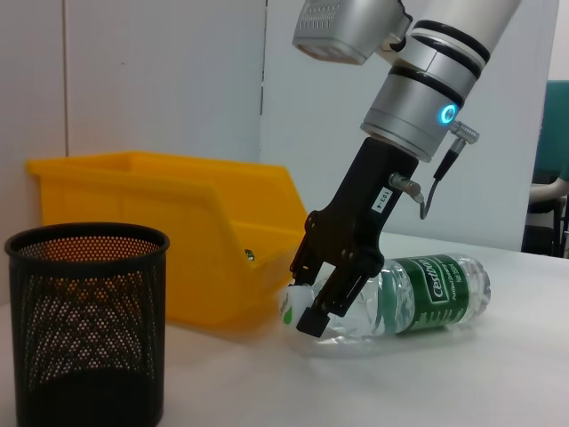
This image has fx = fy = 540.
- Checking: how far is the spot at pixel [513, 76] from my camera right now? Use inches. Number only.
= 28.3
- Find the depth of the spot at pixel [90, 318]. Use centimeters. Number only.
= 26.5
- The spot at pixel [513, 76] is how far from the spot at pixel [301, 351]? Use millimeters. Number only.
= 513
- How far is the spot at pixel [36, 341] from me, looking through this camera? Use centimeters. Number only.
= 26.7
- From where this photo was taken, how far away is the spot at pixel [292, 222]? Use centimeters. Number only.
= 51.8
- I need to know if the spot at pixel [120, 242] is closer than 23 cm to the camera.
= No
